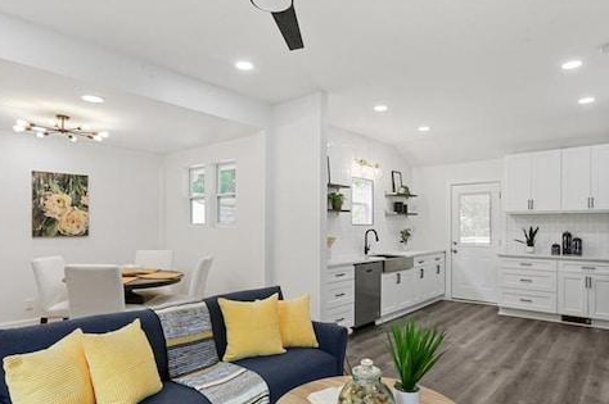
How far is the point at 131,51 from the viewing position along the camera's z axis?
328 centimetres

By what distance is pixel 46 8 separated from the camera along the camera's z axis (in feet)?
8.75

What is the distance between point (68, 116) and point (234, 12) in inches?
103

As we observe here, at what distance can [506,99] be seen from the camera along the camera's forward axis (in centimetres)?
424

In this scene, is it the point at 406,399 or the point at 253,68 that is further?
the point at 253,68

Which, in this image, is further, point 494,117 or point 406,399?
point 494,117

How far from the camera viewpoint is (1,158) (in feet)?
15.7

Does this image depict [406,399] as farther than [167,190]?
No

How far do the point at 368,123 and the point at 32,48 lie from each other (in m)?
3.79

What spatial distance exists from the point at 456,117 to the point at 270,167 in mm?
2560

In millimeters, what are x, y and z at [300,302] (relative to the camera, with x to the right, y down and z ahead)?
(-29, 750, 2774)

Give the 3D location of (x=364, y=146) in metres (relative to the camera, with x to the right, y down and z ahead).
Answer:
(0.96, -0.86, 6.00)

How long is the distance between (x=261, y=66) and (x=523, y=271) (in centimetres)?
466

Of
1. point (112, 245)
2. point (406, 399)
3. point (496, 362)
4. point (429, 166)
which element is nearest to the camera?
point (406, 399)

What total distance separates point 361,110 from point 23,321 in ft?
16.2

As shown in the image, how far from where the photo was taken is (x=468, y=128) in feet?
18.0

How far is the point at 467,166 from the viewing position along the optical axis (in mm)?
6689

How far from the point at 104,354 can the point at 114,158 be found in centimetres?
461

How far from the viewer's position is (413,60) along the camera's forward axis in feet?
10.9

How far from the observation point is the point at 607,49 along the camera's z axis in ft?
9.85

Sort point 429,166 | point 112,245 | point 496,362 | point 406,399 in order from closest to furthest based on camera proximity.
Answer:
1. point 406,399
2. point 496,362
3. point 112,245
4. point 429,166

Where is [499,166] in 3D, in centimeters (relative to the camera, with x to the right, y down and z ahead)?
(332, -60, 632)

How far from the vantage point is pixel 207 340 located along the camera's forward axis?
7.69 feet
